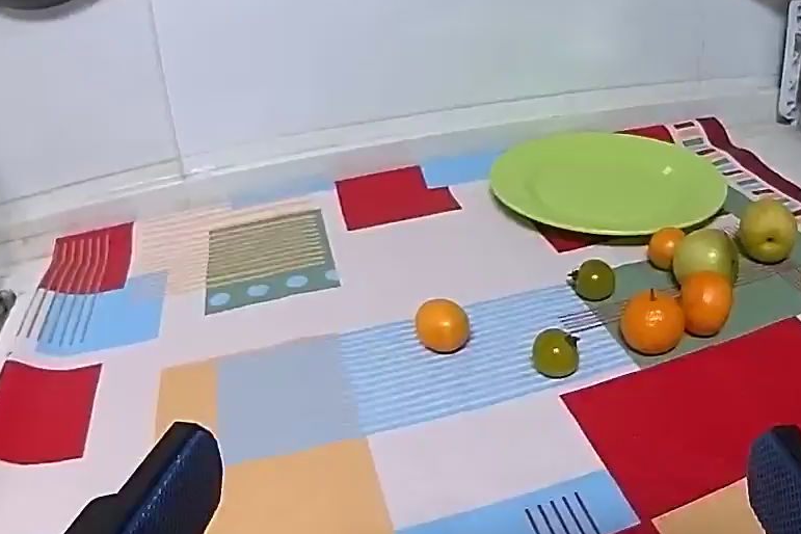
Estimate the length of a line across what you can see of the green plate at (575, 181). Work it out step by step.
Actual span ≈ 22.1 cm
Opposite edges: (489, 177), (726, 191)
Span in the image = √((726 − 489)² + (191 − 177)²) = 237 px
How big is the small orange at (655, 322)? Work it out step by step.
Actual span ≈ 4.1 cm
Opposite edges: (619, 322), (684, 322)
Span in the image = 684 − 619 = 65 px
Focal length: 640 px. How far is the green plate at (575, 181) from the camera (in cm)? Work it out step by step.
Depth = focal length × actual span ÷ span in the image = 640 × 22.1 ÷ 237 = 59.7 cm
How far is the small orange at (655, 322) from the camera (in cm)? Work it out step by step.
Depth = focal length × actual span ÷ span in the image = 640 × 4.1 ÷ 65 = 40.4 cm
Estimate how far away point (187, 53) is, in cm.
52.9
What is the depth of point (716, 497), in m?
0.293
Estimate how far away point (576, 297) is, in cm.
45.3
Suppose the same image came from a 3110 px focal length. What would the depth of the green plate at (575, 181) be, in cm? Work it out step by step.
Depth = focal length × actual span ÷ span in the image = 3110 × 22.1 ÷ 237 = 290.0 cm
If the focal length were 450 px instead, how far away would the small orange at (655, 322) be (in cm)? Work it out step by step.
Depth = focal length × actual span ÷ span in the image = 450 × 4.1 ÷ 65 = 28.4 cm
